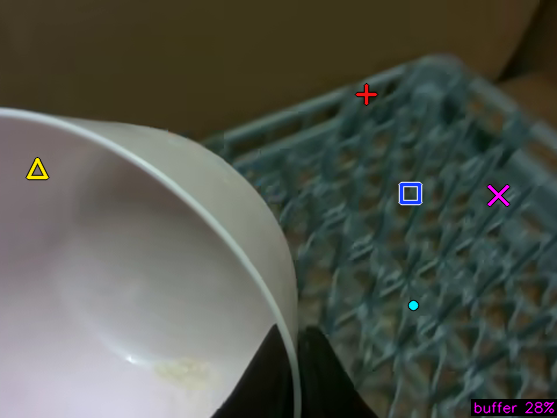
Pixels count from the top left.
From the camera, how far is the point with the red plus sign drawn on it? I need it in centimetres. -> 47.4
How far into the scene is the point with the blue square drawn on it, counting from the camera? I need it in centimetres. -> 45.9
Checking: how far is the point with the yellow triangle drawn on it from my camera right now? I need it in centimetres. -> 11.4
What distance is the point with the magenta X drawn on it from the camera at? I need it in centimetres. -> 45.2
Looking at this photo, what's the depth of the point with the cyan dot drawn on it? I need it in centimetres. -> 38.2
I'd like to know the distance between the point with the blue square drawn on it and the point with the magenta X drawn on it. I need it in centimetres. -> 10.9
